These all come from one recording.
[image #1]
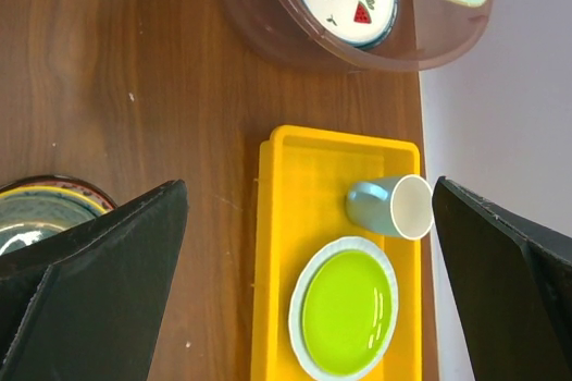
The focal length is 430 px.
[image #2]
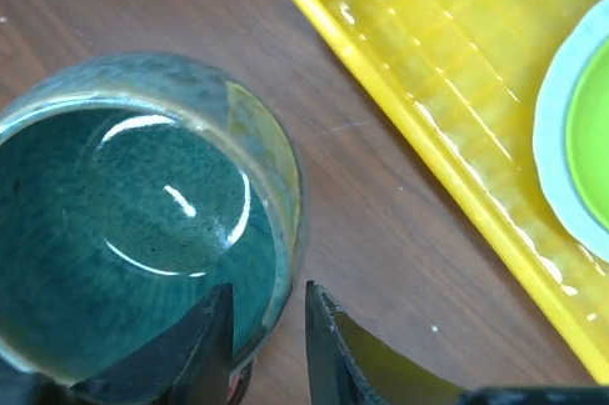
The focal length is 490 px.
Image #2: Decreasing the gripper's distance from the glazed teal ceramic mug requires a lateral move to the left.
